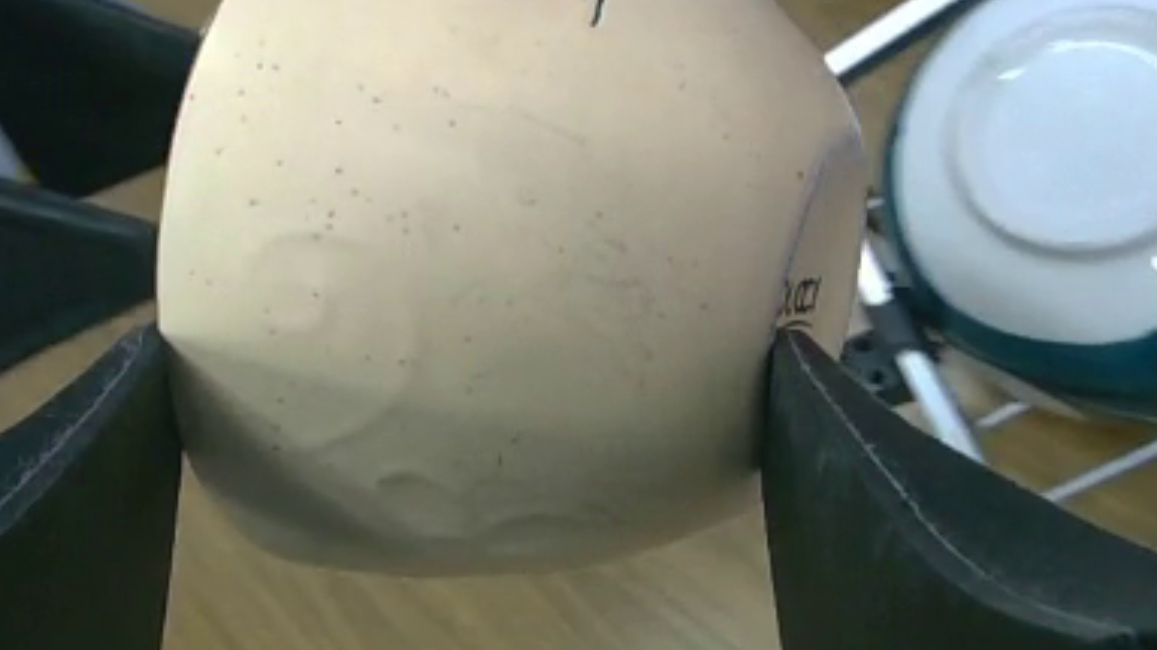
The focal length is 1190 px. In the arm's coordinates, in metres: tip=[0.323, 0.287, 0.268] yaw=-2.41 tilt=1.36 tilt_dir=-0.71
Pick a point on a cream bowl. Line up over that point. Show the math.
Cream bowl: pixel (493, 167)
Spot straight below the gripper: (482, 359)
Gap right in the image ≈ 0.018 m
Gap up in the image ≈ 0.012 m
Image right, in the arm's axes = (cos(yaw), sin(yaw)) = (cos(-2.41), sin(-2.41)) = (-0.744, -0.668)
Image up, in the arm's axes = (-sin(yaw), cos(yaw)) = (0.668, -0.744)
Move = gap right × image right + gap up × image up = 0.018 × (-0.744, -0.668) + 0.012 × (0.668, -0.744) = (-0.005, -0.021) m
Target = tip + move = (0.323, 0.287) + (-0.005, -0.021) = (0.318, 0.266) m
Distance to move = √((-0.005)² + (-0.021)²) = 0.022 m
Lined up already (within 0.02 m)? 0.022 ≥ 0.02, so no
